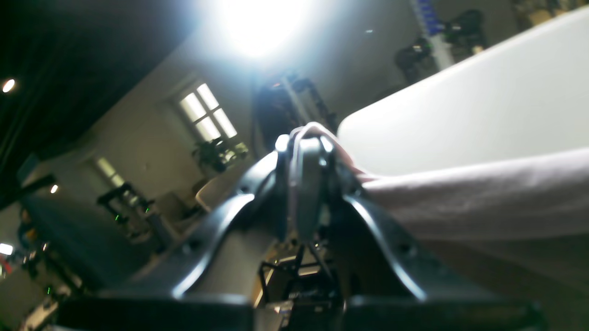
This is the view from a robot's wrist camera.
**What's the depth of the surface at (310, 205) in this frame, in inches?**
3.7 inches

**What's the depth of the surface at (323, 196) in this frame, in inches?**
3.8 inches

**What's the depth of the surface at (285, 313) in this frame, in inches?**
43.2 inches

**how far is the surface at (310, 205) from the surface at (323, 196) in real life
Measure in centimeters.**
0.6 centimeters

